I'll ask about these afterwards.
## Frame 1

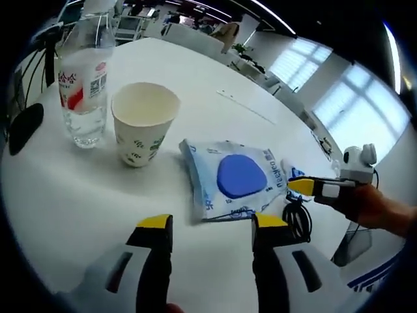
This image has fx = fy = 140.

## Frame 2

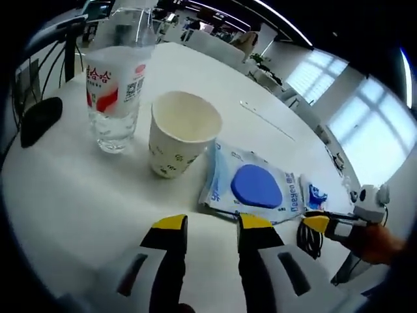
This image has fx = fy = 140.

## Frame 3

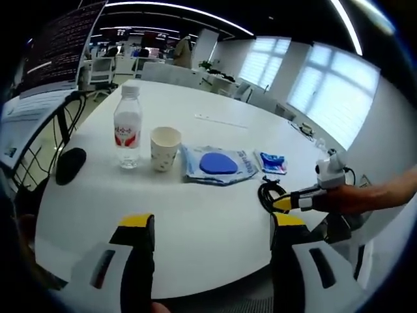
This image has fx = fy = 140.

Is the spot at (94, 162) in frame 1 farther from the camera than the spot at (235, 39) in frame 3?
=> No
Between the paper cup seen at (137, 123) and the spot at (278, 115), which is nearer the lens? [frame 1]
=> paper cup seen at (137, 123)
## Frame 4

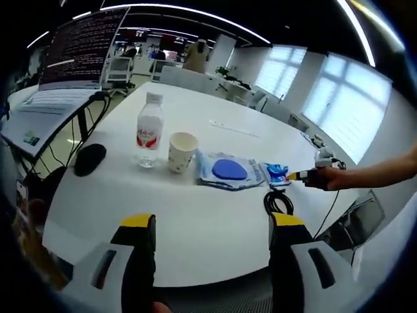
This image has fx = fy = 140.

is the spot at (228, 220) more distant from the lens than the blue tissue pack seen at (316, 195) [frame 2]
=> No
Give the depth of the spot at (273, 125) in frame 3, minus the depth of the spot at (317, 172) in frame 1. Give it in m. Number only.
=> 0.482
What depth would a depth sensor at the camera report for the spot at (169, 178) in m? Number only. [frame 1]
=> 0.163
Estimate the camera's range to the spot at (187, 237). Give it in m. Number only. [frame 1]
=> 0.129
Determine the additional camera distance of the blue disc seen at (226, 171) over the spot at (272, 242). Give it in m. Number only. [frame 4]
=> 0.299
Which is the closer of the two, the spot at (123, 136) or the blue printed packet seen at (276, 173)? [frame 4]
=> spot at (123, 136)
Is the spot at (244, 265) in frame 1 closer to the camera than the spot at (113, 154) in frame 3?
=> Yes
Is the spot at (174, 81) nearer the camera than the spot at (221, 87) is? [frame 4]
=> Yes
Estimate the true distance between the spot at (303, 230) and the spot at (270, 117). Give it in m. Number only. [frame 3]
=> 1.316
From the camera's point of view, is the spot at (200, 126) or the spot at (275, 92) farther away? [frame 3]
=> spot at (275, 92)
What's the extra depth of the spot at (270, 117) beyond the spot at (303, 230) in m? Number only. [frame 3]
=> 1.144
